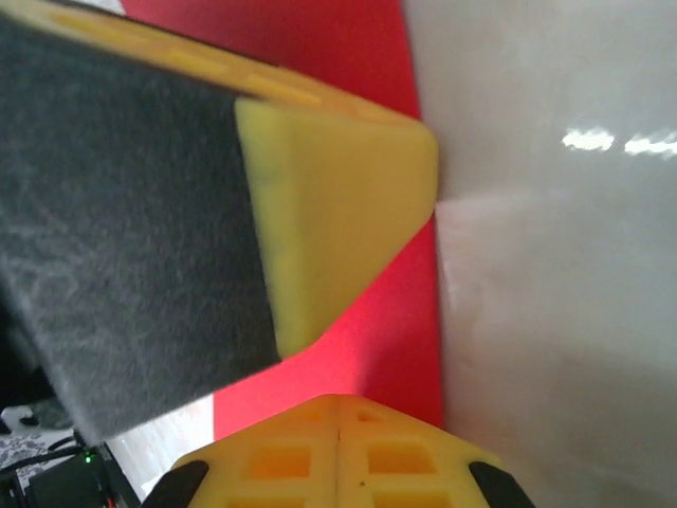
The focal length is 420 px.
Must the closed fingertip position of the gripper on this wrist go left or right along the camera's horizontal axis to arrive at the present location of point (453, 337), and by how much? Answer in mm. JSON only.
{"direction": "right", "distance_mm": 22}

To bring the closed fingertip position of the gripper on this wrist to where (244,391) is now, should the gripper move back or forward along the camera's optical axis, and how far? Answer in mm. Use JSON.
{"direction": "forward", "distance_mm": 62}

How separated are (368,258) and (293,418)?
0.035 m

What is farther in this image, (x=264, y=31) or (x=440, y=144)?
(x=264, y=31)

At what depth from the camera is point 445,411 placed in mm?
87

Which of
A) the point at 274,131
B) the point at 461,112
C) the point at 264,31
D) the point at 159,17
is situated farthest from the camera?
the point at 159,17

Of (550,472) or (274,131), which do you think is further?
(550,472)

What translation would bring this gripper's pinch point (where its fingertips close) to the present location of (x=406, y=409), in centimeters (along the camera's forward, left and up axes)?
(-0.1, -1.4, 0.2)

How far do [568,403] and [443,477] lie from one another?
0.025m

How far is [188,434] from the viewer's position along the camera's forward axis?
0.216 meters

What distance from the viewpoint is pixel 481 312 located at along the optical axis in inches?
2.96

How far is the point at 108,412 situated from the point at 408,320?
0.189ft

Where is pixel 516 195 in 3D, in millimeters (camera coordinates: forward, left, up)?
(66, -28, 10)

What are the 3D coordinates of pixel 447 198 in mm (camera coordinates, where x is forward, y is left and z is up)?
(75, -20, 11)

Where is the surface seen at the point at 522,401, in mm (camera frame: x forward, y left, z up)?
(73, -33, -25)

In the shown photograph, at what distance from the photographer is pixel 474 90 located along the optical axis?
0.066 m

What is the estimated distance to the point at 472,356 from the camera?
7.9cm

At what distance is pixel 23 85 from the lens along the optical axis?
0.111 ft

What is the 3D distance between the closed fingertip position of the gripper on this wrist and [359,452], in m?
0.027

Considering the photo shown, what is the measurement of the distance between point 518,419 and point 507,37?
6.4cm

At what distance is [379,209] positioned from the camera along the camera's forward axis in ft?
0.205

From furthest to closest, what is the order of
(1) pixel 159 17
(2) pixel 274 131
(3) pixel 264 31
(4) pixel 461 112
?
(1) pixel 159 17 → (3) pixel 264 31 → (4) pixel 461 112 → (2) pixel 274 131

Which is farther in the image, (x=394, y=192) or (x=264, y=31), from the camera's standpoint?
(x=264, y=31)

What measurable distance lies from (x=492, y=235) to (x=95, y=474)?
481mm

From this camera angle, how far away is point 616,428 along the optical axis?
0.207 feet

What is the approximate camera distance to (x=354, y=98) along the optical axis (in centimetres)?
6.9

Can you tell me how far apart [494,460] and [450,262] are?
0.110 ft
